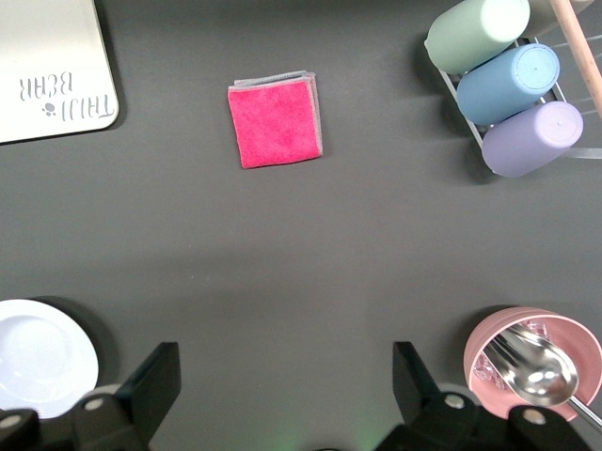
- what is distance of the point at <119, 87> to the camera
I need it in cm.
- about 52.9 centimetres
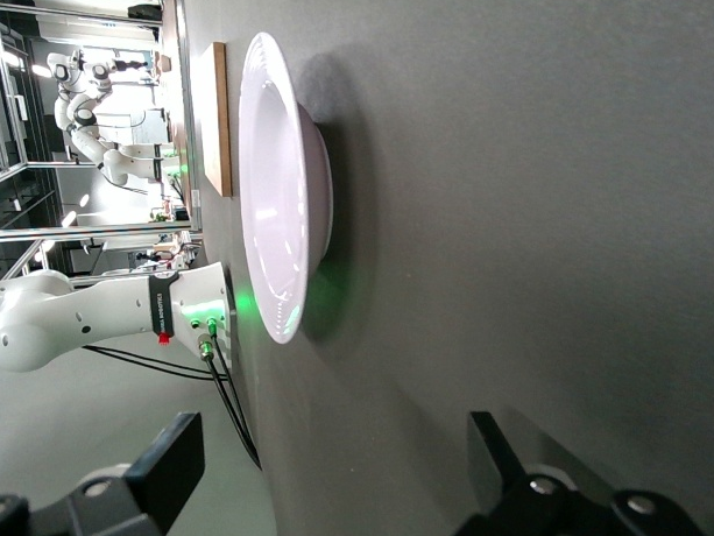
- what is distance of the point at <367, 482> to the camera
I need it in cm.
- about 28.5 centimetres
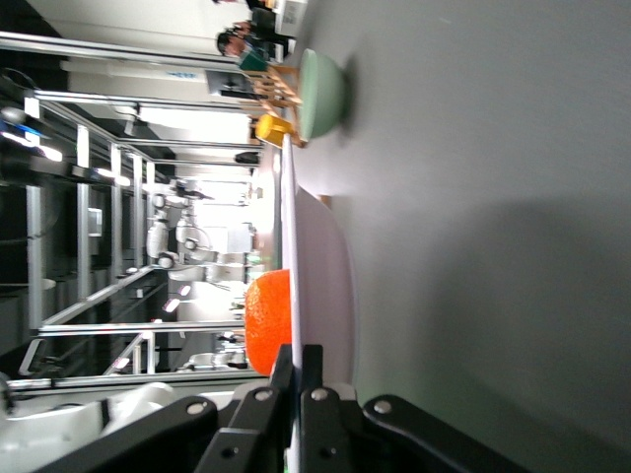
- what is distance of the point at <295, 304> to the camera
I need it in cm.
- about 16.0 centimetres
